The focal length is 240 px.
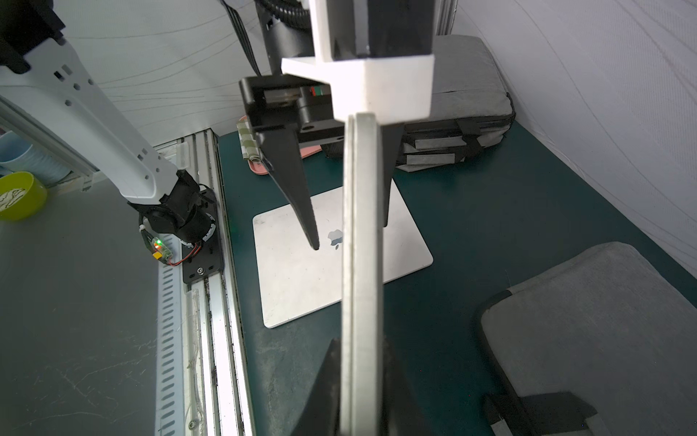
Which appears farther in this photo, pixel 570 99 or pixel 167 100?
pixel 167 100

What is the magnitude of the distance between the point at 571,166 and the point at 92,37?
100.5 centimetres

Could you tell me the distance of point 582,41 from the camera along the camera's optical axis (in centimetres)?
42.7

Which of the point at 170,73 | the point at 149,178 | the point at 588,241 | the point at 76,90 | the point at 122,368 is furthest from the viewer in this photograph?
the point at 170,73

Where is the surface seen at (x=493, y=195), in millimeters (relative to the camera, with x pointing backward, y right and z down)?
(-517, 297, -35)

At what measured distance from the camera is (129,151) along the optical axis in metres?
0.32

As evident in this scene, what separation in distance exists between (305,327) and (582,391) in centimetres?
39.0

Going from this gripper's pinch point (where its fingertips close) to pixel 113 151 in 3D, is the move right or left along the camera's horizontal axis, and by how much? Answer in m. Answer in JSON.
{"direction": "left", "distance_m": 0.296}

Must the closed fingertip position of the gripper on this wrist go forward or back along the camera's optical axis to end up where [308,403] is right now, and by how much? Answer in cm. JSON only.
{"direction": "back", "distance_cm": 2.9}

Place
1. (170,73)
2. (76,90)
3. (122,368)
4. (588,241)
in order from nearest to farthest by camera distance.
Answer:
(76,90) → (122,368) → (588,241) → (170,73)

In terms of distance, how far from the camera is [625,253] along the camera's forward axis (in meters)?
0.40

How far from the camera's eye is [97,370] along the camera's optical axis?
0.39 meters

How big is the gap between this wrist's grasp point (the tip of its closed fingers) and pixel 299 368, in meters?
0.34

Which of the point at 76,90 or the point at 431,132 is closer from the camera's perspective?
the point at 76,90

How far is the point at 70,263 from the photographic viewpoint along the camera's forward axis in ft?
1.64

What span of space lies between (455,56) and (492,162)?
0.28 m

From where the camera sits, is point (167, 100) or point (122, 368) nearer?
point (122, 368)

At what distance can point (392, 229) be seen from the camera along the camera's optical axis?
0.48 metres

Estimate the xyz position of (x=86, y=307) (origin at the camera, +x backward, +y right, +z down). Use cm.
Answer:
(-44.8, -49.1, 16.1)

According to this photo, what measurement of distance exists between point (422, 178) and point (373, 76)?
1.638ft

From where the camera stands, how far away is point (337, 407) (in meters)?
0.06

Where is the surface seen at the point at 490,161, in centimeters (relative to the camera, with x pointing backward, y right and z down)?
(-56.7, 31.8, -11.2)

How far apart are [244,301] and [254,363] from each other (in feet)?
0.32

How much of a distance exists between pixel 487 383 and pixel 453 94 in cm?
51.4

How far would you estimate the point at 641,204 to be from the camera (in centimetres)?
43.7

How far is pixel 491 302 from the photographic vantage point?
386 millimetres

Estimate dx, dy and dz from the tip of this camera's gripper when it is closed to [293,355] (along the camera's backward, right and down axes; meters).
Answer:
(-0.294, -0.096, 0.161)
